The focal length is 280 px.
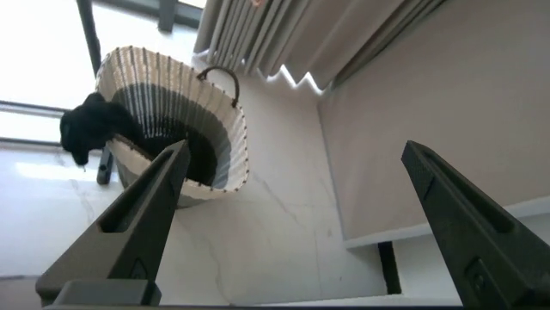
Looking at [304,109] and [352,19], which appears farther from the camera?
[304,109]

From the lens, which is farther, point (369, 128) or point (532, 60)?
point (369, 128)

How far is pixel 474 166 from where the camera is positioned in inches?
40.10

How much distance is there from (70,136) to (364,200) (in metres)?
1.249

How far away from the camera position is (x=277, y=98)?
5.360 feet

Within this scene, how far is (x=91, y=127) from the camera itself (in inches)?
28.42

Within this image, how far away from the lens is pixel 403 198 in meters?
1.236

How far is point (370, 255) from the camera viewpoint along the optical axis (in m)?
1.581

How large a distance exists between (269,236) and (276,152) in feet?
1.453

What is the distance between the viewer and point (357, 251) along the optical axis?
5.077 feet

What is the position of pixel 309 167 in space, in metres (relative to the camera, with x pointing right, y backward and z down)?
(0.208, -1.597, 0.069)

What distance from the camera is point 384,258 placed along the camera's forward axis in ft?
5.248

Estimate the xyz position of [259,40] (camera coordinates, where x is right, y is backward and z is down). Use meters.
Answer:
(-0.067, -1.279, -0.529)

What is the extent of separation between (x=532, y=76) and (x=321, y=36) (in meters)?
0.802

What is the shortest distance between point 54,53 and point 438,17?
5.126 feet

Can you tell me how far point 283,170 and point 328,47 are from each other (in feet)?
2.168

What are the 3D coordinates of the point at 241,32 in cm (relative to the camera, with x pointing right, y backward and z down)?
(-14.2, -123.9, -55.2)

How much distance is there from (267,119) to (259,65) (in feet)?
1.001

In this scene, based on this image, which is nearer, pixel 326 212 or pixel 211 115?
pixel 211 115

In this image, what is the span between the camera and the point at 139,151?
768mm

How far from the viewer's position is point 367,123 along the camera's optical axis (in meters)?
1.439
